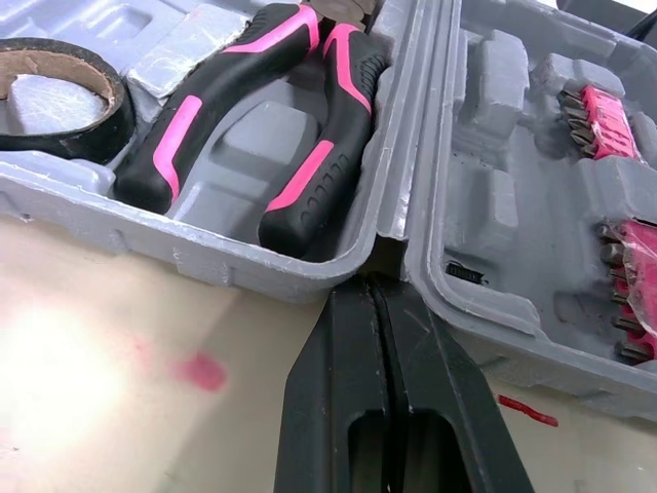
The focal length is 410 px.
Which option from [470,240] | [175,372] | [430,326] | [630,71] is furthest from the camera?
[630,71]

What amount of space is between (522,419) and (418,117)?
0.089 meters

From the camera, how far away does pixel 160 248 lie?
8.7 centimetres

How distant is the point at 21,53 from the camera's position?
10.5 centimetres

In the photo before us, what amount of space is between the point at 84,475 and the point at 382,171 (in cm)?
9.4

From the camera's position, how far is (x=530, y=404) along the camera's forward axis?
0.108m

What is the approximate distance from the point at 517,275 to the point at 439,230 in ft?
0.139

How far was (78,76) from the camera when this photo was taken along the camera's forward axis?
0.109 metres

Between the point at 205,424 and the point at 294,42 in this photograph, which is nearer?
the point at 205,424

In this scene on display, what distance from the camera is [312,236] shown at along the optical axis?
9.5 cm

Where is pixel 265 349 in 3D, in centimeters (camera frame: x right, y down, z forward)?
(-1.7, 2.5, 10.1)

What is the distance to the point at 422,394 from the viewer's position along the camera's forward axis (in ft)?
0.191

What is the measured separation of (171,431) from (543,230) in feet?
0.406

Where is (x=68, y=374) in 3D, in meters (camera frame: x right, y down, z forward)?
(-0.060, 0.029, 0.091)

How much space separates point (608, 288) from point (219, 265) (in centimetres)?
10.9

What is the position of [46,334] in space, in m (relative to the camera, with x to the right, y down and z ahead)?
(-0.068, 0.020, 0.095)

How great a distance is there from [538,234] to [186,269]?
0.109 m

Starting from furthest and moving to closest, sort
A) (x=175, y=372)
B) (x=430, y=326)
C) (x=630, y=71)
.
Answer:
(x=630, y=71), (x=175, y=372), (x=430, y=326)

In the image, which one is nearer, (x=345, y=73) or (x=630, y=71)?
(x=345, y=73)

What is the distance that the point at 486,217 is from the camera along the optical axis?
120 mm

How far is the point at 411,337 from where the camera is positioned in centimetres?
6.8

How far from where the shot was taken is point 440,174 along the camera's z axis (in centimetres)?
10.9

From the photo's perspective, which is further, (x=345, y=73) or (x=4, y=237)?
(x=345, y=73)
